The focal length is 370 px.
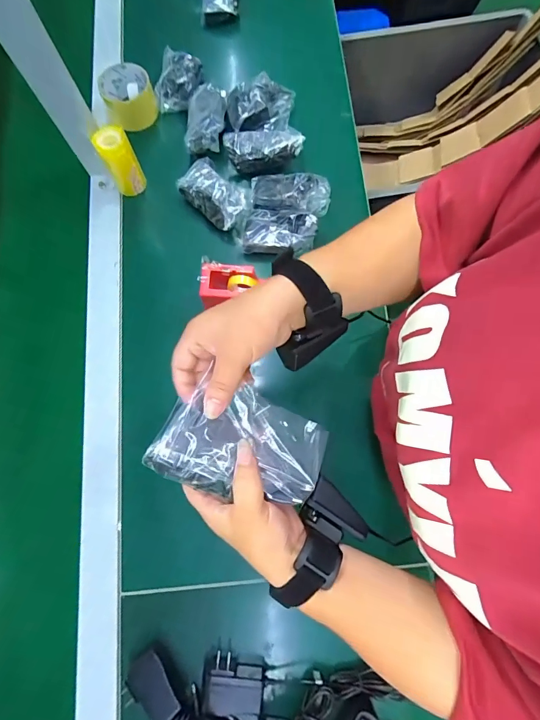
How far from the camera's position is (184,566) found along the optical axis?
1.671 feet

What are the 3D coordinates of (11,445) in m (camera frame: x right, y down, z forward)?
(-0.377, 0.125, 0.546)

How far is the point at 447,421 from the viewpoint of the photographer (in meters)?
0.241

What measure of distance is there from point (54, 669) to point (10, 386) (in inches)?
16.48

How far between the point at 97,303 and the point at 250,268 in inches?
9.81

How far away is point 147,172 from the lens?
0.647 m

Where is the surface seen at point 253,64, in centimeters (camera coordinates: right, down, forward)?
(-5.2, -95.1, 120.5)

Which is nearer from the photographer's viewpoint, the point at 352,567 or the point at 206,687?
the point at 352,567

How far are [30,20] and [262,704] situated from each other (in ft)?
2.774

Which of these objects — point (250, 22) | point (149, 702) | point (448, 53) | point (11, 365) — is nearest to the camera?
point (149, 702)

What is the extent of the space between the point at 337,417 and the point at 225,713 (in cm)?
38.4

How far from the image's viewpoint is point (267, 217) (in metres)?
0.569

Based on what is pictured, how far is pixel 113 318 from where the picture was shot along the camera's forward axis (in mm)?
563

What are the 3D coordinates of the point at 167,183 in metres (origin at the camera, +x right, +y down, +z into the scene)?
(-0.182, -0.314, 0.662)

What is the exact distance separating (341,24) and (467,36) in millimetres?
477

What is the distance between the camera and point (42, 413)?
564 mm

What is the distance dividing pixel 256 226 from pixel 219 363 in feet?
1.127

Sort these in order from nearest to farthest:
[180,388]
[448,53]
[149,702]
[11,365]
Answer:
[180,388], [149,702], [11,365], [448,53]

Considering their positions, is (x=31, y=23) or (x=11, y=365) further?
(x=11, y=365)

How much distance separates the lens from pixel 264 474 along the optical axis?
300 mm

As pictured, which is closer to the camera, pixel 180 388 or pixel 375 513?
pixel 180 388

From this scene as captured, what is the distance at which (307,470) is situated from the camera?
0.969ft

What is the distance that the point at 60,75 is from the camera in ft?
1.569
